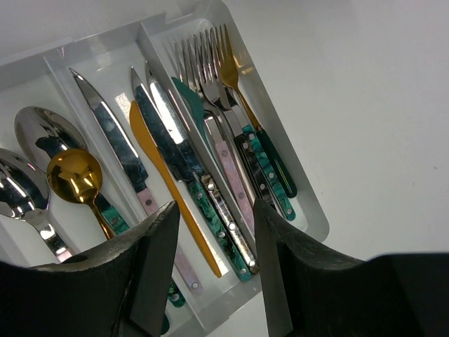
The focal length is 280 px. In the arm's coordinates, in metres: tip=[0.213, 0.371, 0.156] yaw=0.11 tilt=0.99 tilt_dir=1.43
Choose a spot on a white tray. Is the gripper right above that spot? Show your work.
White tray: pixel (307, 200)
Spot straight below the gripper: (175, 199)
Error right in the image ≈ 0.143 m
Error up in the image ≈ -0.003 m
Image right, in the arm's axes = (cos(yaw), sin(yaw)) = (cos(0.11), sin(0.11)) = (0.994, 0.110)
Image up, in the arm's axes = (-sin(yaw), cos(yaw)) = (-0.110, 0.994)
Move = error right × image right + error up × image up = 0.143 × (0.994, 0.110) + (-0.003) × (-0.110, 0.994) = (0.142, 0.013) m
Goal = tip + move = (0.213, 0.371) + (0.142, 0.013) = (0.355, 0.384) m
Distance to move = √(0.142² + 0.013²) = 0.143 m
Lined up (within 0.02 m)? 0.143 ≥ 0.02, so no
